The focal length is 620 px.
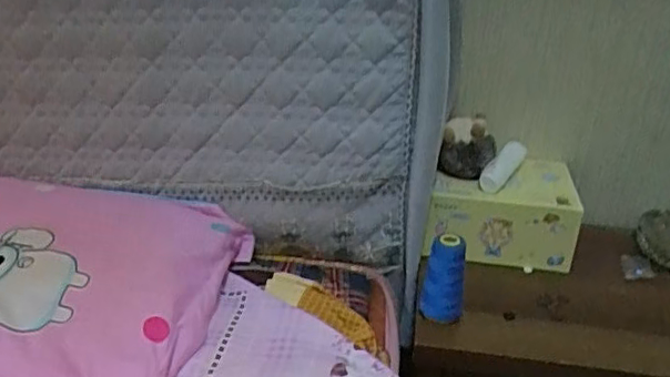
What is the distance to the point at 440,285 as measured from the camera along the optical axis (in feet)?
2.400

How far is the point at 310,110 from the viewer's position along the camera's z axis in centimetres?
82.1

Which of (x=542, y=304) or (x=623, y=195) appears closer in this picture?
(x=542, y=304)

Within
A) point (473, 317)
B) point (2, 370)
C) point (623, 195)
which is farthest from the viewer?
point (623, 195)

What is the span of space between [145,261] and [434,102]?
0.428 metres

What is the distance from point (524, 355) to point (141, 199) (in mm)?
550

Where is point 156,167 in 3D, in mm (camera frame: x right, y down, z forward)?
(-248, -29, 864)

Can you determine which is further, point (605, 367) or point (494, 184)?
point (494, 184)

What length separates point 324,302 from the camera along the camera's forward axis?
0.791 m

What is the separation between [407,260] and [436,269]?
0.169 m

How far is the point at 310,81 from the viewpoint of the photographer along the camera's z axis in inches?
31.69

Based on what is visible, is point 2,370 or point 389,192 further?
point 389,192

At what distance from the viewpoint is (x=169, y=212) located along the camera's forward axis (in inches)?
34.07

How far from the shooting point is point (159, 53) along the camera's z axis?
30.66 inches

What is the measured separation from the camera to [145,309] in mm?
706

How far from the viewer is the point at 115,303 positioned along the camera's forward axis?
71.5 cm

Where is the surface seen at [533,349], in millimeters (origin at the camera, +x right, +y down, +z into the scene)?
(228, 186, 715)

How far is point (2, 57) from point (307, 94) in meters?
0.403

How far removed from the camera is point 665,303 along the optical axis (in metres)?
0.795

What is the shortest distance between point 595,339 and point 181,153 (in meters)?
0.573

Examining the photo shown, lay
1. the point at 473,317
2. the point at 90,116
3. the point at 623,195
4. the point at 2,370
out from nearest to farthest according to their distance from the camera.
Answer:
the point at 2,370, the point at 473,317, the point at 90,116, the point at 623,195

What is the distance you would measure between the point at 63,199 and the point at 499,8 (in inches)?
26.28

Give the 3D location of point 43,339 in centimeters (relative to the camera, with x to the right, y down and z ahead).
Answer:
(-31.2, 16.2, 66.5)
